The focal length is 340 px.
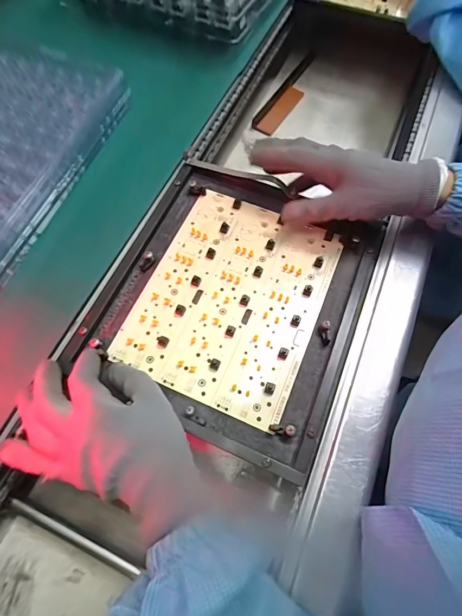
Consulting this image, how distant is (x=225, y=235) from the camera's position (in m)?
0.363

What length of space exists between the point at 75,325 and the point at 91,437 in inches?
4.84

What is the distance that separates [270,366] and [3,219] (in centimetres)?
29.7

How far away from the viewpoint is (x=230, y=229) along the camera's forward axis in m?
0.365

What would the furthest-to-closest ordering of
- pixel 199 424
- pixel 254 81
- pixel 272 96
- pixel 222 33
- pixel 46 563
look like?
pixel 272 96 → pixel 254 81 → pixel 222 33 → pixel 46 563 → pixel 199 424

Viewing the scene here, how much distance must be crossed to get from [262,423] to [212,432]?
44 millimetres

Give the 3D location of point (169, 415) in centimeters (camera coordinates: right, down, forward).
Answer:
(-5.0, 8.7, 27.3)

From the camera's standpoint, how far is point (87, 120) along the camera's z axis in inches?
14.94

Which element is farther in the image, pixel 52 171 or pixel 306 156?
pixel 52 171

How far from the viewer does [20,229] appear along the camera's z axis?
0.340 meters

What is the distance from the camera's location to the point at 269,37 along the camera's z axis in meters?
0.478

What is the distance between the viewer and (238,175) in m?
0.379

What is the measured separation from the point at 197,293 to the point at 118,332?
8.5 centimetres

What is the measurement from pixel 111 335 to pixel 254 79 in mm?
410

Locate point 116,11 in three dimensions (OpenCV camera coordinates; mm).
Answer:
(-157, -407, 464)

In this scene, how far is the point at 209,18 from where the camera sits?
41.4 centimetres

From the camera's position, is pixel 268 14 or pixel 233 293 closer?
pixel 233 293

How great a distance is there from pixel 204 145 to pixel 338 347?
29.4cm

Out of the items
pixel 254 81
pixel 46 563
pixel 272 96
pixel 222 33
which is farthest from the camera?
pixel 272 96

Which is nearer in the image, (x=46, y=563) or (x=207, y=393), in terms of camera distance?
(x=207, y=393)

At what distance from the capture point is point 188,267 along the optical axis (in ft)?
1.144

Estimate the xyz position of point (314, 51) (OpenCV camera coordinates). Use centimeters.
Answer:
(16.2, -49.8, 65.7)

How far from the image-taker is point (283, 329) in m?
0.325
